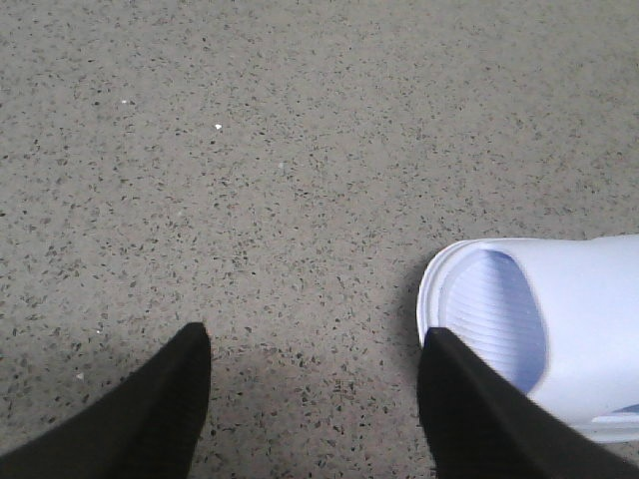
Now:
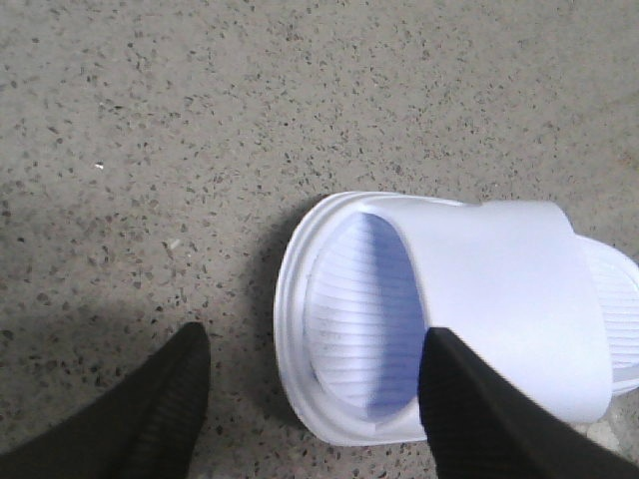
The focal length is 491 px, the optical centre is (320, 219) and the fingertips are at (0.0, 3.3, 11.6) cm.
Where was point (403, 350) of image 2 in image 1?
[533, 348]
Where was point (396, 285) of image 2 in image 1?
[520, 301]
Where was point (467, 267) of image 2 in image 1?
[580, 282]
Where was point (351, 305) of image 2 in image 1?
[482, 317]
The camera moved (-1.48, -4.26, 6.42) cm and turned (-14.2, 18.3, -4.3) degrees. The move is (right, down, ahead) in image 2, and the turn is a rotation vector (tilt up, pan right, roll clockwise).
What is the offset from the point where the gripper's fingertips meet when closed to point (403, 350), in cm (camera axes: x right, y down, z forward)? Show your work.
Match in image 1: (533, 348)
Lens distortion: small
Without the rotation = (533, 348) rotated by (14.2, -18.3, 4.3) degrees = (355, 226)
Shift in y = 226 - 350 = -124 px
Pixels from centre = 226 - 219 = 7 px
Depth = (focal length * move down - pixels from centre * move ahead) / shift = (491 * (-4.26) - 7 * 6.42) / (-124) = (-2091.66 - 44.94) / (-124) = -2136.6 / (-124) = 17.2 cm
Right of the camera = (x - centre x) * depth / focal length = (403 - 320) * 17.2 / 491 = 2.9 cm
Down from the camera = (y - centre y) * depth / focal length = (350 - 219) * 17.2 / 491 = 4.6 cm
Offset = (right, down, depth) - fingertips = (2.9, 4.6, 17.2) - (0.0, 3.3, 11.6) = (2.9, 1.3, 5.6) cm
Is that point where the fingertips would close? no
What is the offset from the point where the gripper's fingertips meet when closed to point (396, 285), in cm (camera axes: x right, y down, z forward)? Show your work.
Match in image 1: (520, 301)
Lens distortion: small
Without the rotation = (520, 301) rotated by (14.2, -18.3, 4.3) degrees = (350, 184)
Shift in y = 184 - 285 = -101 px
Pixels from centre = 184 - 219 = -35 px
Depth = (focal length * move down - pixels from centre * move ahead) / shift = (491 * (-4.26) - (-35) * 6.42) / (-101) = (-2091.66 - (-224.7)) / (-101) = -1866.96 / (-101) = 18.5 cm
Right of the camera = (x - centre x) * depth / focal length = (396 - 320) * 18.5 / 491 = 2.9 cm
Down from the camera = (y - centre y) * depth / focal length = (285 - 219) * 18.5 / 491 = 2.5 cm
Offset = (right, down, depth) - fingertips = (2.9, 2.5, 18.5) - (0.0, 3.3, 11.6) = (2.9, -0.8, 6.9) cm
Is that point where the fingertips would close? no
